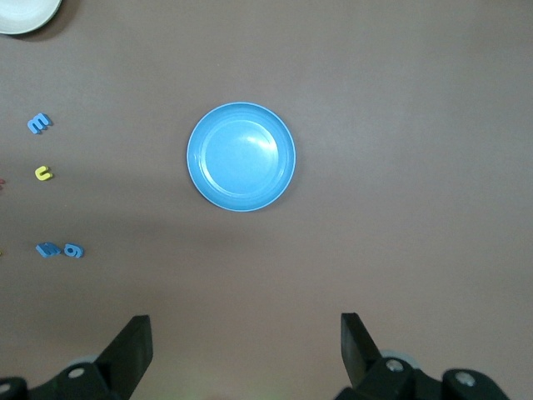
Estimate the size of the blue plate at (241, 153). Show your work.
Physical span ≈ 19.6 cm
Edges: (241, 102), (241, 211)
Apparent span = 211 − 102 = 109 px
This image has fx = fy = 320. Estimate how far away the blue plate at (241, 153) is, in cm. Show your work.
Depth = focal length × physical span ÷ apparent span = 320 × 19.6 ÷ 109 = 57.5 cm
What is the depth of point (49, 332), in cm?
65.7
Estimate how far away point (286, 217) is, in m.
0.625
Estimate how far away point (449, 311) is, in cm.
65.5
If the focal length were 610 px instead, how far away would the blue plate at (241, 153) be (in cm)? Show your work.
Depth = focal length × physical span ÷ apparent span = 610 × 19.6 ÷ 109 = 109.7 cm
